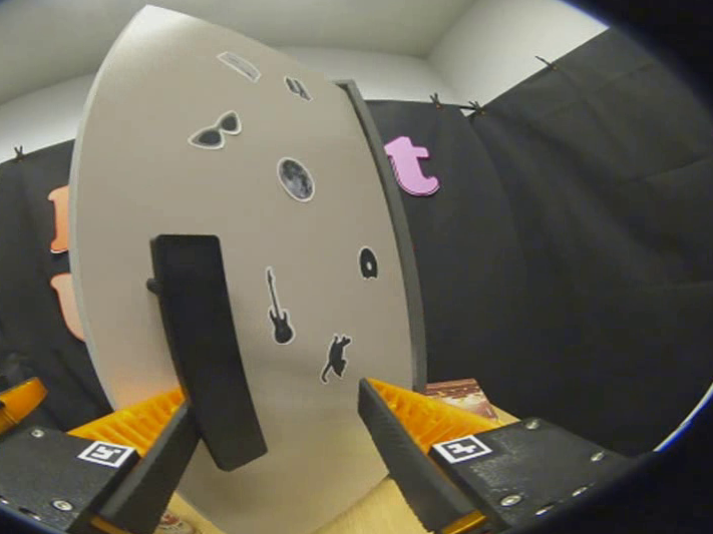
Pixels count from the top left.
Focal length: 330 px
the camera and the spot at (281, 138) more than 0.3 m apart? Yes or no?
no

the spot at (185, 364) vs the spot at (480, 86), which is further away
the spot at (480, 86)

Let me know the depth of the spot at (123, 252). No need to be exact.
0.10 m

